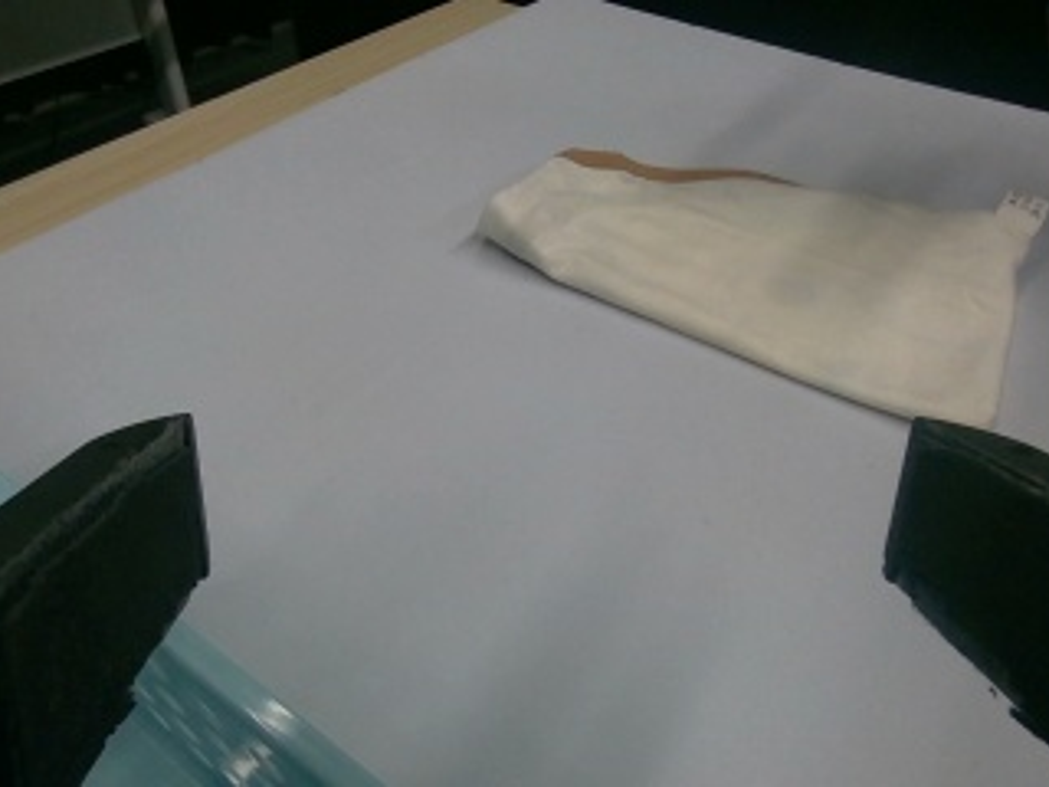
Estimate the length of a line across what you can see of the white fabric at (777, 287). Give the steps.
Real span ≈ 22.4 cm
Edge pixels: (508, 251), (1012, 320)
Span in pixels = √((1012 - 508)² + (320 - 251)²) = 509 px
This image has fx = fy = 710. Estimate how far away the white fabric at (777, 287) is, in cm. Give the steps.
Depth = focal length × real span / span in pixels = 710 × 22.4 / 509 = 31.2 cm
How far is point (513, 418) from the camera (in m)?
0.275
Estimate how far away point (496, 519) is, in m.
0.243
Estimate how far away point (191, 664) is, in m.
0.118
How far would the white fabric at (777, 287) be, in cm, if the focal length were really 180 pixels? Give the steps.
Depth = focal length × real span / span in pixels = 180 × 22.4 / 509 = 7.9 cm
